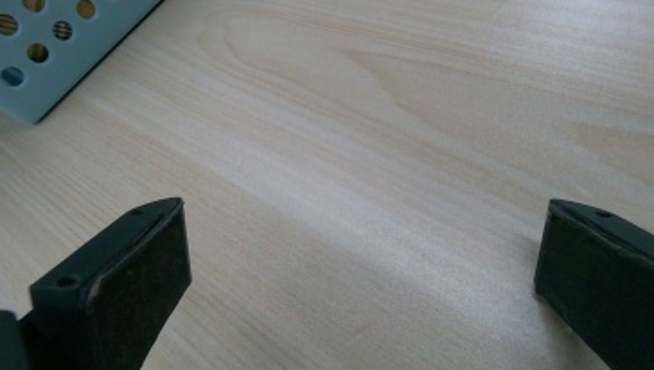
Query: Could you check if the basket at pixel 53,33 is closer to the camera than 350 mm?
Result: Yes
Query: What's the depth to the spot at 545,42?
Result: The camera is 137 mm from the spot at 545,42.
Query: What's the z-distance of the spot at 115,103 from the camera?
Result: Looks like 181 mm.
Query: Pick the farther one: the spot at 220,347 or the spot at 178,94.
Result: That would be the spot at 178,94.
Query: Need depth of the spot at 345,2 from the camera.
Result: I'd say 173 mm.
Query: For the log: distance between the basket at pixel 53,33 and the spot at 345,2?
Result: 133 mm or so.
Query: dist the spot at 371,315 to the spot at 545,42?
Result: About 111 mm apart.
